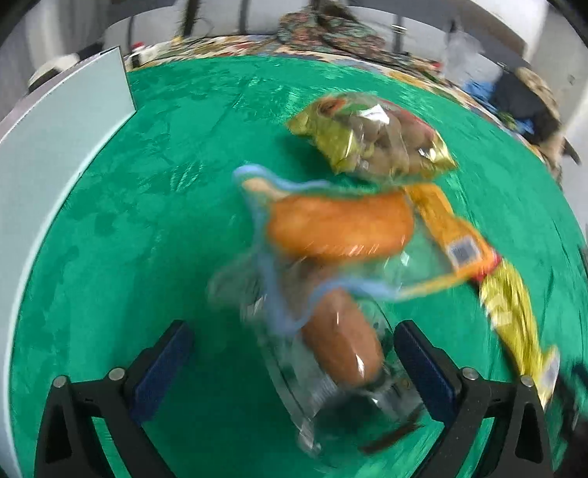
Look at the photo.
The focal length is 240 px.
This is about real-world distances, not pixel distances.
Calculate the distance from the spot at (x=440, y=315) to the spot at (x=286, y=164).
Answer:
Around 15.1 cm
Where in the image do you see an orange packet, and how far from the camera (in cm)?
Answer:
(x=456, y=239), 14.4 cm
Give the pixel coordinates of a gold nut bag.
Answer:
(x=371, y=141)
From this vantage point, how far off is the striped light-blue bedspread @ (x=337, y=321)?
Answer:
I can't answer that: there isn't a striped light-blue bedspread in the photo.
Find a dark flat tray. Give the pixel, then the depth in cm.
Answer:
This image doesn't seem to have a dark flat tray in it.
